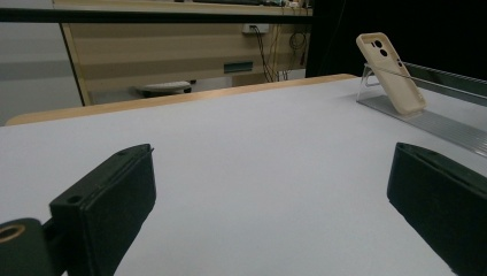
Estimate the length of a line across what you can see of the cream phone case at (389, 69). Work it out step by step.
Actual size ~ 17.0 cm
Edge pixels: (368, 34), (414, 112)
Apparent size = sqrt((414 - 368)**2 + (112 - 34)**2) = 91 px
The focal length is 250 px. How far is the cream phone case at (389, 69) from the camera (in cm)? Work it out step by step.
Depth = focal length * actual size / apparent size = 250 * 17.0 / 91 = 46.7 cm
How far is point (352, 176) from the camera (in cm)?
27.5
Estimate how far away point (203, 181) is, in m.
0.256
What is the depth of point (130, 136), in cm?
32.6
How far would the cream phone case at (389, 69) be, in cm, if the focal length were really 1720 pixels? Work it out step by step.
Depth = focal length * actual size / apparent size = 1720 * 17.0 / 91 = 321.3 cm
